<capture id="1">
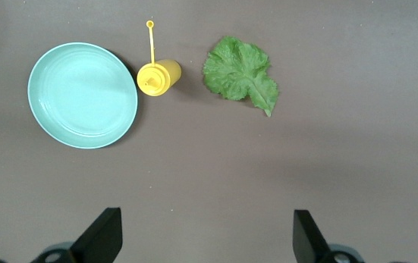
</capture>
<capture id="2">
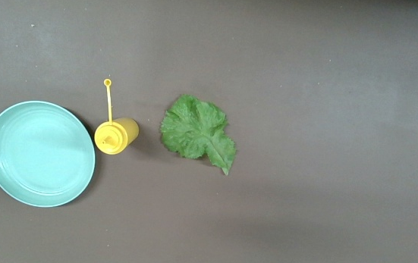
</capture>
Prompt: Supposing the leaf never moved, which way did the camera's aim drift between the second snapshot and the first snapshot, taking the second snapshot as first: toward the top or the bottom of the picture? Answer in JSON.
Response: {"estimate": "the bottom"}

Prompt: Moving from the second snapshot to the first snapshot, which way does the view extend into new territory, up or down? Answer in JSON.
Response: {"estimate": "down"}

